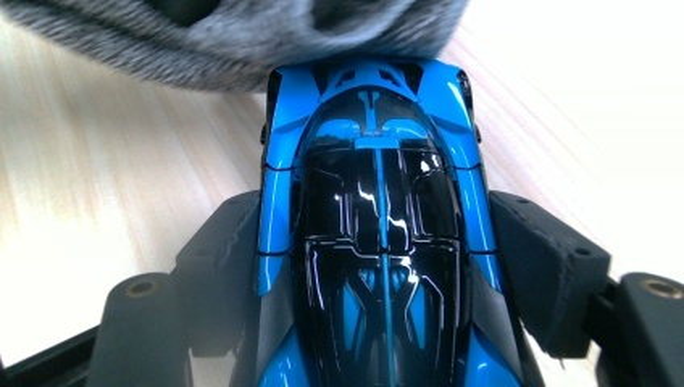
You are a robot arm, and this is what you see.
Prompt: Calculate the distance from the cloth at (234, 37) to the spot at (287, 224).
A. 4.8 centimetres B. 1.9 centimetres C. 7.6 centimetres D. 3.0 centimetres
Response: C. 7.6 centimetres

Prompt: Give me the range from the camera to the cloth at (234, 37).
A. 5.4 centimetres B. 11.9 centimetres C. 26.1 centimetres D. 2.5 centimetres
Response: B. 11.9 centimetres

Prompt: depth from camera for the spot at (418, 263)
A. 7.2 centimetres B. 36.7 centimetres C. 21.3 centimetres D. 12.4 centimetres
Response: A. 7.2 centimetres

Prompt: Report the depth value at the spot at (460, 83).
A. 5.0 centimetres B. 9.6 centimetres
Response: B. 9.6 centimetres

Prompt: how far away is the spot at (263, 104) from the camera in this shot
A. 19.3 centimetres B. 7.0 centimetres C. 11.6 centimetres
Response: A. 19.3 centimetres

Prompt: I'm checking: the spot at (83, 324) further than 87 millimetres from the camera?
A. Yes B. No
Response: A. Yes

